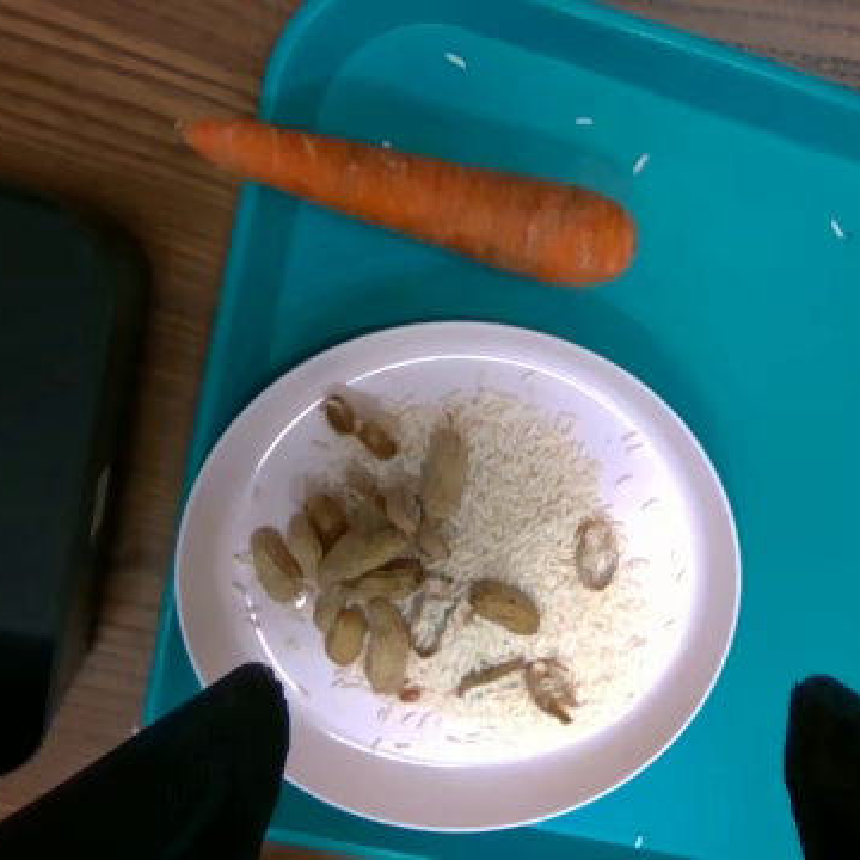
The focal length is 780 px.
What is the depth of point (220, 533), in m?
0.255
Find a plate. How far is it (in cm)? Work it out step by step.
Pixel: (424, 772)
Edges: (286, 374), (637, 772)
Apparent size = √((637 − 286)² + (772 − 374)²) = 531 px
True size ≈ 18.6 cm
Depth = focal length × true size / apparent size = 780 × 18.6 / 531 = 27.3 cm
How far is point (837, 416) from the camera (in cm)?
27.1
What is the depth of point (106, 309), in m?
0.224
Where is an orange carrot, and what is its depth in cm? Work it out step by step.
Pixel: (541, 228)
Edges: (200, 153), (634, 250)
Apparent size = √((634 − 200)² + (250 − 153)²) = 445 px
True size ≈ 12.4 cm
Depth = focal length × true size / apparent size = 780 × 12.4 / 445 = 21.7 cm
